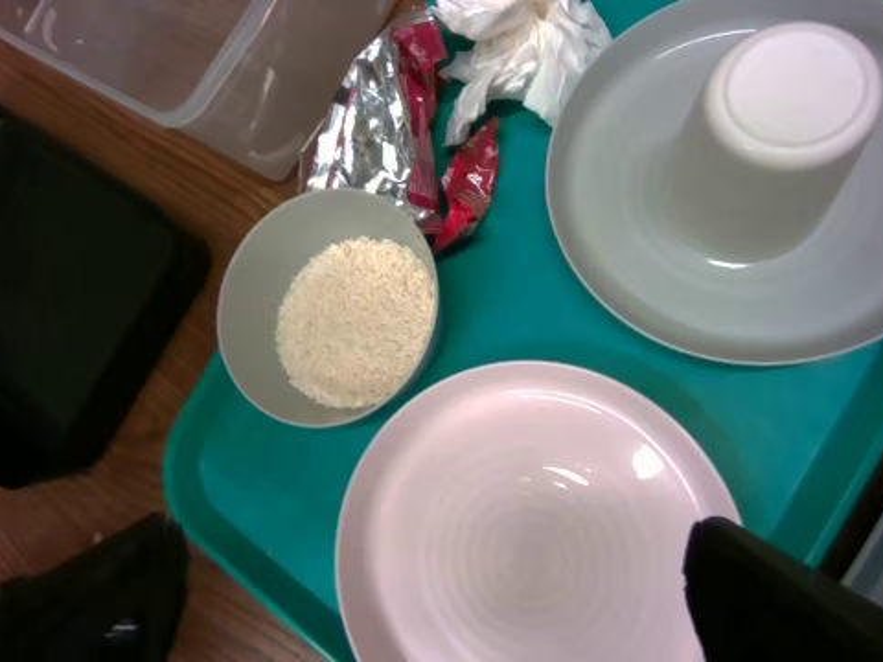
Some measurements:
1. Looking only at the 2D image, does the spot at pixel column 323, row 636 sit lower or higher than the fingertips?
lower
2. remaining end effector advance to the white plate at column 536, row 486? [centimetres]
16.1 centimetres
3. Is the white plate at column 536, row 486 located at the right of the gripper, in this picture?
yes
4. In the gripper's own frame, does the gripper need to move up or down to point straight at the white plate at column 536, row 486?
down
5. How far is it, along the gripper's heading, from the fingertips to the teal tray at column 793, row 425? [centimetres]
15.3 centimetres
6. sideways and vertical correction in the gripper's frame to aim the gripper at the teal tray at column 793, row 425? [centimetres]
16.0 centimetres to the right; 7.9 centimetres down
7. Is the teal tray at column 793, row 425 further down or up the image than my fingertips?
up
